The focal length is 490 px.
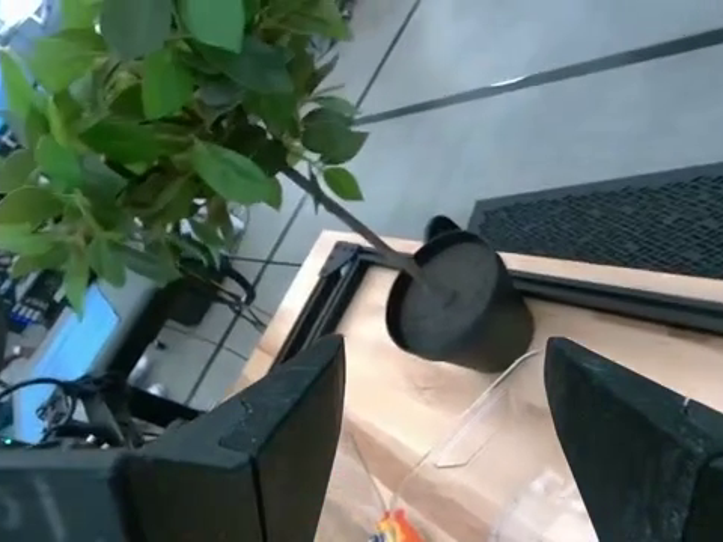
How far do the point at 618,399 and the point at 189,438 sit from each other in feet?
0.205

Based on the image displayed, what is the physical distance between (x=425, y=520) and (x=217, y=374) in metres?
2.151

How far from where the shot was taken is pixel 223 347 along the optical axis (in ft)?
8.304

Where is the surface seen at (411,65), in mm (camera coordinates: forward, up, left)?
(2584, 1091, -273)

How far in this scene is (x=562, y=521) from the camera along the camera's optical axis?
1.133ft

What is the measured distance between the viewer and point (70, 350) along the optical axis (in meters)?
1.059

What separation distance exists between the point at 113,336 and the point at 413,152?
154.1 centimetres

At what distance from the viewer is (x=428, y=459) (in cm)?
45.9

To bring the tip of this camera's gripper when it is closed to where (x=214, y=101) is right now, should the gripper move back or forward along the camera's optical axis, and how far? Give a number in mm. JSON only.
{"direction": "forward", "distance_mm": 122}

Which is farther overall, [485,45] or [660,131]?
[485,45]

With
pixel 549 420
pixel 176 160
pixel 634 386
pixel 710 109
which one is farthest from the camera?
pixel 710 109

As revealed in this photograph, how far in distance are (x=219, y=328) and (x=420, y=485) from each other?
93.59 inches

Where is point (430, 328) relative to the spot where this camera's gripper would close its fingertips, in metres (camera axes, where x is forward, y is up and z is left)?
(0.313, -0.031, -0.040)

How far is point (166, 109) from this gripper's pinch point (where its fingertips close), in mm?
178

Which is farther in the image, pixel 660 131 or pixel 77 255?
pixel 660 131

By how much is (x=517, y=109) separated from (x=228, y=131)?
5.647 ft

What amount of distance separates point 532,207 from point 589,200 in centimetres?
11.4

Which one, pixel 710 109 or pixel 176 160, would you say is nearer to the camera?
pixel 176 160

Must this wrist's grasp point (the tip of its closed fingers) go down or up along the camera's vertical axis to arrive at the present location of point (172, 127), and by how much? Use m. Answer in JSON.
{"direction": "up", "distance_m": 0.089}

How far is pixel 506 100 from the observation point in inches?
72.33

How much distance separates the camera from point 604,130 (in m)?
1.410

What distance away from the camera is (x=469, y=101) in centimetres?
202.4

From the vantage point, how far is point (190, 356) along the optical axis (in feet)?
9.041

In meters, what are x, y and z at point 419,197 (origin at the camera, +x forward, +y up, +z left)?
(1.931, 0.289, -0.234)

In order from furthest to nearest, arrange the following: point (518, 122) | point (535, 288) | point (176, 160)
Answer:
point (518, 122), point (535, 288), point (176, 160)

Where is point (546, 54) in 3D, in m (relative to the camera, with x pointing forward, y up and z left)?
(1.788, 0.815, -0.697)

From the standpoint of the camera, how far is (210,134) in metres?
0.254
